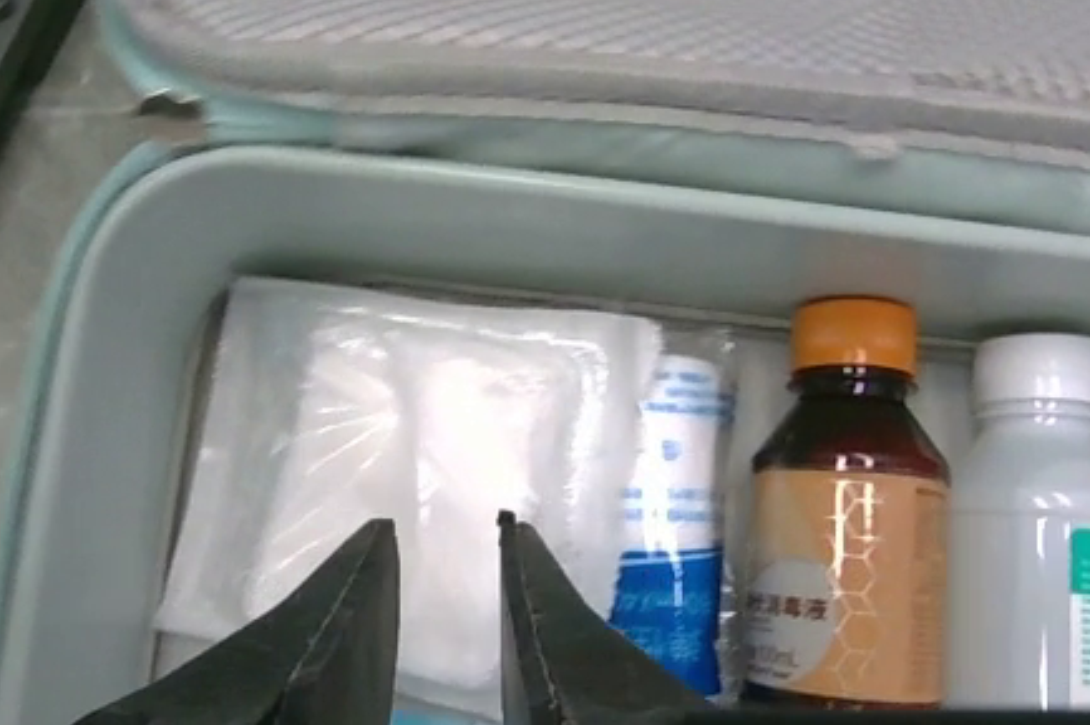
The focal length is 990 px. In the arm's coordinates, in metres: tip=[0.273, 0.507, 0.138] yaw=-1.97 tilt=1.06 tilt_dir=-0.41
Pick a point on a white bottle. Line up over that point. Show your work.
White bottle: pixel (1048, 623)
Spot straight below the gripper: (460, 567)
Gap right in the image: about 0.127 m
Gap up in the image: about -0.013 m
Image right, in the arm's axes = (cos(yaw), sin(yaw)) = (cos(-1.97), sin(-1.97)) = (-0.389, -0.921)
Image up, in the arm's axes = (-sin(yaw), cos(yaw)) = (0.921, -0.389)
Move = gap right * image right + gap up * image up = 0.127 * (-0.389, -0.921) + (-0.013) * (0.921, -0.389) = (-0.061, -0.112) m
Goal = tip + move = (0.273, 0.507) + (-0.061, -0.112) = (0.212, 0.395) m
Distance to move = sqrt((-0.061)^2 + (-0.112)^2) = 0.128 m
Lined up before moving (within 0.02 m)? 0.128 >= 0.02, so no
